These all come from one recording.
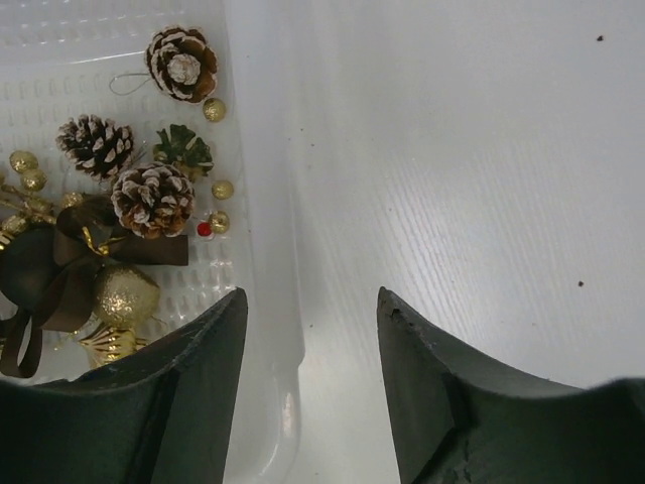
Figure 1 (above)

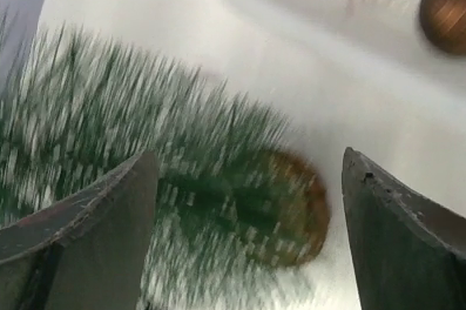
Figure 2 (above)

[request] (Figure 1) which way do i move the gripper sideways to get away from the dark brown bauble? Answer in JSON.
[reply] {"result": "right"}
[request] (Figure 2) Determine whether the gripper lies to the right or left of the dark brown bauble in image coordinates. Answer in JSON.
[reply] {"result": "left"}
